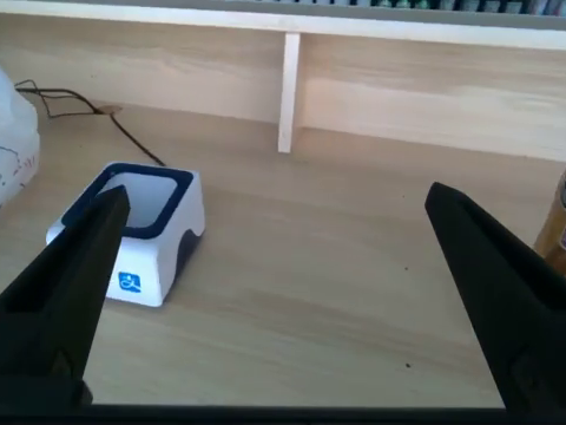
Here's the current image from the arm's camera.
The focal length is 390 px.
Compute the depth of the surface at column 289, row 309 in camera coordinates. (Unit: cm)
27.8
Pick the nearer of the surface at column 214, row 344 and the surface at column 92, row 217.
surface at column 92, row 217
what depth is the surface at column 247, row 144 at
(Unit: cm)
49.8
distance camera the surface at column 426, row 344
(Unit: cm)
26.4
